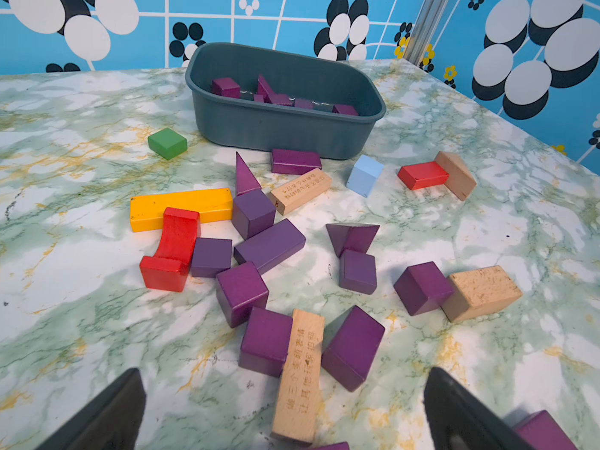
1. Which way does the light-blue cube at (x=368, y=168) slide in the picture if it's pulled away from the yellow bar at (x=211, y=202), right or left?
Right.
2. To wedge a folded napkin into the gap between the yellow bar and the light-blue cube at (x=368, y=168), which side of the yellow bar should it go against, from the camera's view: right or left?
Right.
